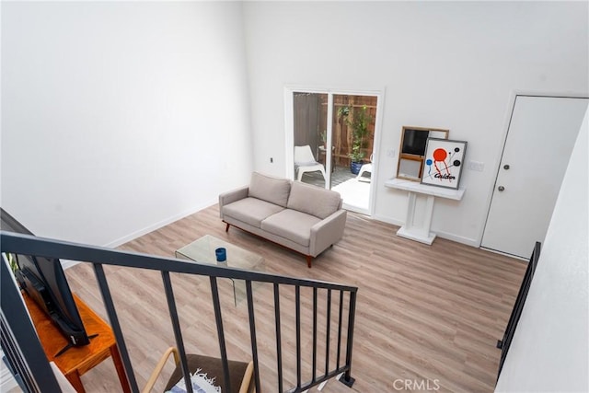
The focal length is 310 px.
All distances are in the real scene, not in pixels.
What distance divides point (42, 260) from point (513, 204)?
4.57 m

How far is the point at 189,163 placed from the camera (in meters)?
5.01

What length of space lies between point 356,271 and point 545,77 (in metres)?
2.96

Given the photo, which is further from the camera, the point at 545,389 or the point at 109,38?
the point at 109,38

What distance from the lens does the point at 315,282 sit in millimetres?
1547

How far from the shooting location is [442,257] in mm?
4012

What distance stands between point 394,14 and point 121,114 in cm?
374

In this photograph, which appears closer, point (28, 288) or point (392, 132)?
point (28, 288)

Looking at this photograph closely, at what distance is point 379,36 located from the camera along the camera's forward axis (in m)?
4.18

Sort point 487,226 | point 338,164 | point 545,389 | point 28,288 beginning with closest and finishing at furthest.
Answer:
point 545,389 < point 28,288 < point 487,226 < point 338,164

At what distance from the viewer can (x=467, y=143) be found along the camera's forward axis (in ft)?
12.9

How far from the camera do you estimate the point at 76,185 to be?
371cm

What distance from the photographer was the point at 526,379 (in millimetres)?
1073

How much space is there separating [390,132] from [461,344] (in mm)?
2850

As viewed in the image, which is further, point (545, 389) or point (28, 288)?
point (28, 288)

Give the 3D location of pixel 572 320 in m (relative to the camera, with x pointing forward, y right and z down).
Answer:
(0.83, 0.74, 0.33)

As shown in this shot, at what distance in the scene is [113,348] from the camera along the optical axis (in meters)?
1.76

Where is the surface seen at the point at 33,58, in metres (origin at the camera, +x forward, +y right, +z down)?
(3.14, -2.64, -1.40)

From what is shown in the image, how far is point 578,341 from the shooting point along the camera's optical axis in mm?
757

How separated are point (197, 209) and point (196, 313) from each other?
2540 mm

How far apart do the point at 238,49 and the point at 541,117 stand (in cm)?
448

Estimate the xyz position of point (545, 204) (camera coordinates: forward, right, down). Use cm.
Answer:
(362, 293, 10)

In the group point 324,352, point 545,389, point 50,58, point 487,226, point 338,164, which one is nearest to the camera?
point 545,389
